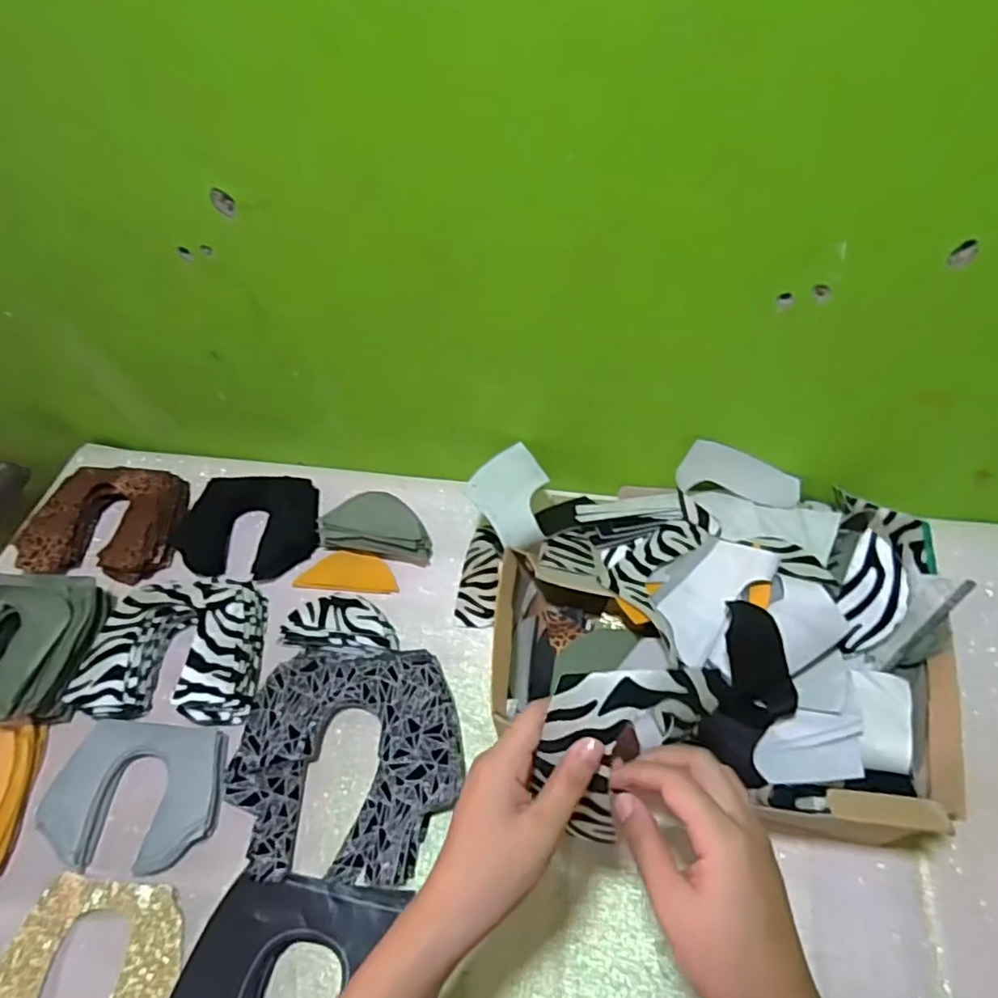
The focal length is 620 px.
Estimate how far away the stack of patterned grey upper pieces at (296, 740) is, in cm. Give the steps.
Endpoints: (226, 772), (464, 772)
True size: about 21.0 cm
Size in pixels = 464 - 226 = 238 px
Depth = focal length * true size / size in pixels = 620 * 21.0 / 238 = 54.7 cm
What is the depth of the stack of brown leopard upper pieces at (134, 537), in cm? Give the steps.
Endpoints: (19, 531), (176, 531)
True size: about 18.4 cm
Size in pixels = 176 - 19 = 157 px
Depth = focal length * true size / size in pixels = 620 * 18.4 / 157 = 72.7 cm
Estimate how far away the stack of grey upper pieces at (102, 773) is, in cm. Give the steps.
Endpoints: (37, 808), (220, 808)
True size: about 16.0 cm
Size in pixels = 220 - 37 = 183 px
Depth = focal length * true size / size in pixels = 620 * 16.0 / 183 = 54.2 cm
